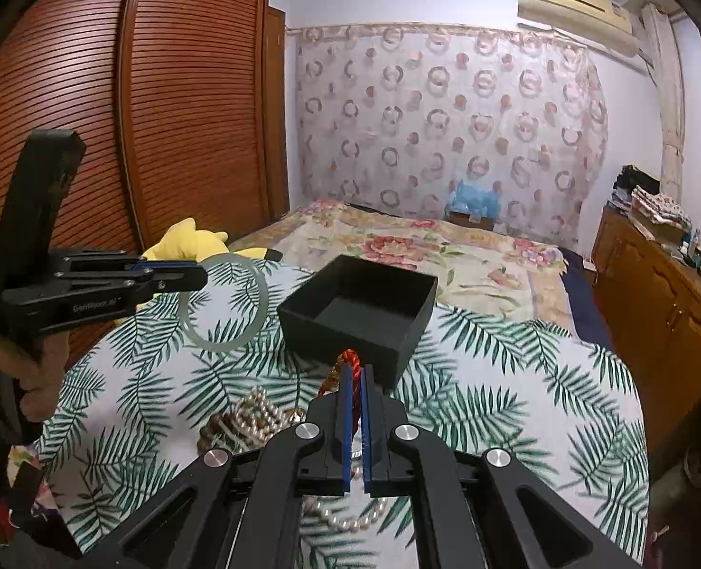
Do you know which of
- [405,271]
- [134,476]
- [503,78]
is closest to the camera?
[134,476]

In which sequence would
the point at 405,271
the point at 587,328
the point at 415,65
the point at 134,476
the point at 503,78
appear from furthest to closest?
the point at 415,65
the point at 503,78
the point at 587,328
the point at 405,271
the point at 134,476

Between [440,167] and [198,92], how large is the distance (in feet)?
5.270

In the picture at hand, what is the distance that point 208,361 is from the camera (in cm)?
29.2

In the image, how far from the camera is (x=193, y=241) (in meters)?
0.702

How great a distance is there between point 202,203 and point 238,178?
0.233m

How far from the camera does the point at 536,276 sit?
1.002 m

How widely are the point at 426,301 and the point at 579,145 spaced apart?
6.597 feet

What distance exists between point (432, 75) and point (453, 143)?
1.707 feet

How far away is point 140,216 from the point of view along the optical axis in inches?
31.03

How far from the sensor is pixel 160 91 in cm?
68.4

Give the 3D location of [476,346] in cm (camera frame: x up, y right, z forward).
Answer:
(-6.8, 14.1, 30.2)

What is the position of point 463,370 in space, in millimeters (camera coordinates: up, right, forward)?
(-87, 116, 275)

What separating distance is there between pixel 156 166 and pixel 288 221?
27.21 inches

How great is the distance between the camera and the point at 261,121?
121.1cm

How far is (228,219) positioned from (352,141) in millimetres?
1267

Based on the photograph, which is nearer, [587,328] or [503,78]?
[587,328]

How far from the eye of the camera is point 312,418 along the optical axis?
3.21 inches

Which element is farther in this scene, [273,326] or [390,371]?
[273,326]

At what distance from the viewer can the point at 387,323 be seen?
0.339 metres

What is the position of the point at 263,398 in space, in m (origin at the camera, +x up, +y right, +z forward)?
(-0.104, -0.081, 0.247)

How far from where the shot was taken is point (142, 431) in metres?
0.206

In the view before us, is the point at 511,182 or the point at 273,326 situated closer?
the point at 273,326
